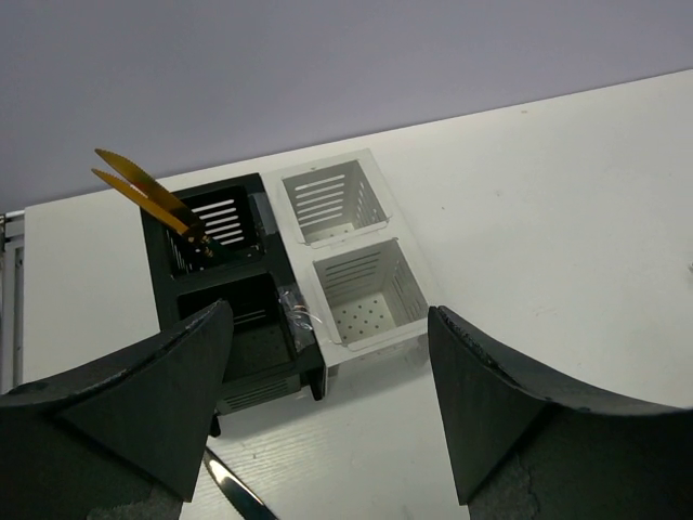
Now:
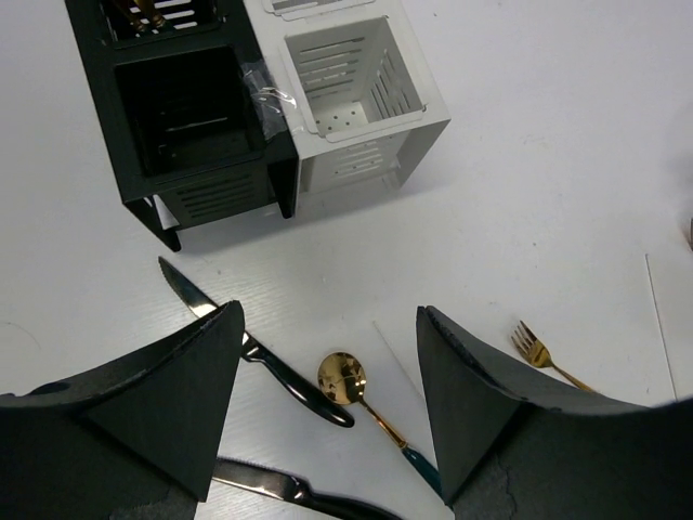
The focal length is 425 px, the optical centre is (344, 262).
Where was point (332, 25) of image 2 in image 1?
[352, 249]
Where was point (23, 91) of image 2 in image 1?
[102, 295]
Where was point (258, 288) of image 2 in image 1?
[290, 472]
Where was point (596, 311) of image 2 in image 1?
hidden
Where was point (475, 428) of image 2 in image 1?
on the gripper
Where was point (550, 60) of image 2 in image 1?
[550, 238]
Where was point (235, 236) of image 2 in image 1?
[270, 420]
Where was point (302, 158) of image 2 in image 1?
[328, 366]
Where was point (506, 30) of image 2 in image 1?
[506, 216]
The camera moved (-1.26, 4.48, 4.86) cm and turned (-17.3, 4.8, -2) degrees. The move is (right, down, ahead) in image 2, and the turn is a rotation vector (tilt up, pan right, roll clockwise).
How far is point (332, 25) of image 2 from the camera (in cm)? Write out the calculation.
Match in image 1: (352, 249)
Lens distortion: small
Without the rotation = (352, 249) rotated by (17.3, -4.8, 2) degrees = (318, 115)
Disparity in y = 115 - 25 = 90 px
Pixels from centre = 115 - 262 = -147 px
Depth = (focal length * move down - pixels from centre * move ahead) / disparity = (425 * 4.48 - (-147) * 4.86) / 90 = (1904 - (-714.42)) / 90 = 2618.42 / 90 = 29.1 cm
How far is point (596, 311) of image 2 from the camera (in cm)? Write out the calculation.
Match in image 1: hidden, so can't triangulate
Estimated depth ~ 41.8 cm
